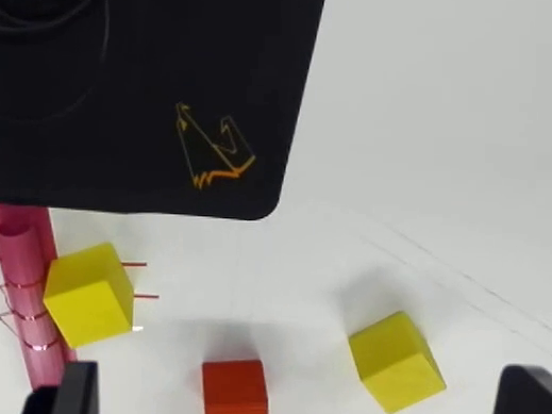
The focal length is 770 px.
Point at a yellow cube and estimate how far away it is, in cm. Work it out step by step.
Pixel: (89, 293)
Opposite edges: (74, 252), (103, 340)
Span in pixels = √((103 - 74)² + (340 - 252)²) = 93 px
Physical span ≈ 6.7 cm
Depth = focal length × physical span / span in pixels = 770 × 6.7 / 93 = 55.5 cm
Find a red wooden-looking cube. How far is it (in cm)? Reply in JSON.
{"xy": [236, 402], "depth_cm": 59.9}
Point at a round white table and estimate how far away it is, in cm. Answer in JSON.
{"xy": [545, 76], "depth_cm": 48.0}
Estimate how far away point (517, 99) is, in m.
0.489
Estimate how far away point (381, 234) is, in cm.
55.3
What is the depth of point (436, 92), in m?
0.487
